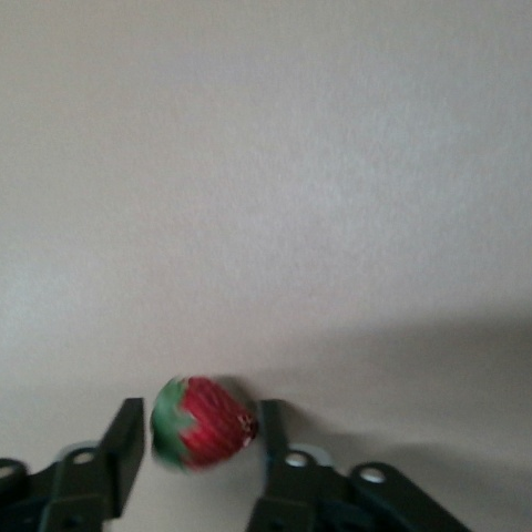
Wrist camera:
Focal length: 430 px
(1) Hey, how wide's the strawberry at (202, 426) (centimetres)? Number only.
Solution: 3.1
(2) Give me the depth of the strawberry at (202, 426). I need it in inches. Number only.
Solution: 5.3
